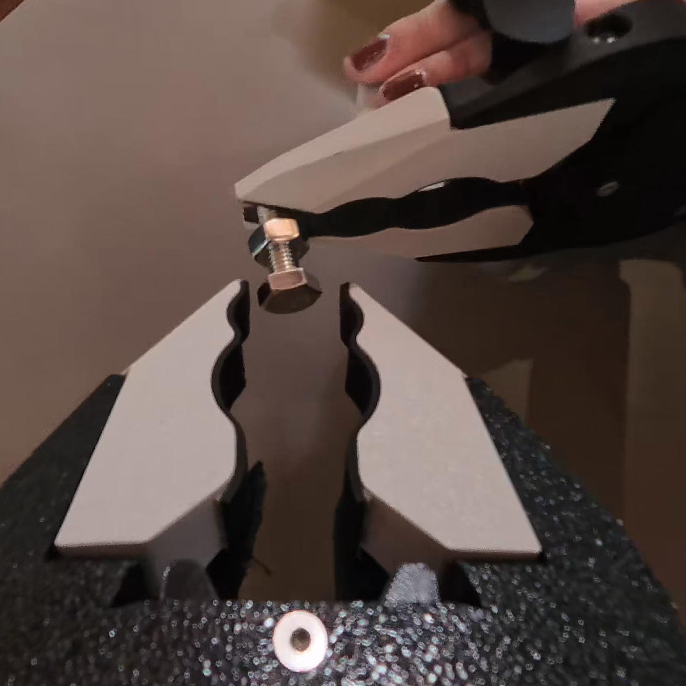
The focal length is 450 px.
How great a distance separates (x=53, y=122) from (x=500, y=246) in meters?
0.276

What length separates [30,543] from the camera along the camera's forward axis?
0.059 m

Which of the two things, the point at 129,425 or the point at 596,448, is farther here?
the point at 596,448

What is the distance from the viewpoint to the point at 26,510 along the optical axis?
6.3 centimetres

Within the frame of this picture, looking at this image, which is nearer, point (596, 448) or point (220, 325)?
point (220, 325)

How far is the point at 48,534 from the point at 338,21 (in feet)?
1.067

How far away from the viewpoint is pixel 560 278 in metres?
0.224

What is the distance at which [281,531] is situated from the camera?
18.7 centimetres

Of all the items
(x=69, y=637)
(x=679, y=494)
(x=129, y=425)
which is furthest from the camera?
(x=679, y=494)

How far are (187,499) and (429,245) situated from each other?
12.7 centimetres

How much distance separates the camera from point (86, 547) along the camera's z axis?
0.060m

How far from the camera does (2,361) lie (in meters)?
0.209

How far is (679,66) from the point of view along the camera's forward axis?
11.2 centimetres

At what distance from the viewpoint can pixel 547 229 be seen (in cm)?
17.0

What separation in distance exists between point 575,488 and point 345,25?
1.009ft

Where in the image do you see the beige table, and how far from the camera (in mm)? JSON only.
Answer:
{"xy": [109, 88], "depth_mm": 268}

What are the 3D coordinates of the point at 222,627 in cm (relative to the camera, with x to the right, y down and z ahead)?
(-1.4, 3.2, 5.0)

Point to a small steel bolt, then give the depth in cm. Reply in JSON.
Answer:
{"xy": [280, 260], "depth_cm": 13.7}

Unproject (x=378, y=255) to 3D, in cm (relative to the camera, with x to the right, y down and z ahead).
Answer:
(1.6, -4.5, 22.9)
